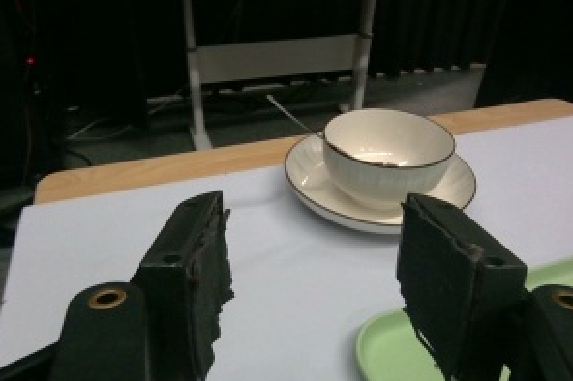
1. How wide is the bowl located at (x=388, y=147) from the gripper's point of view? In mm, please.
112 millimeters.
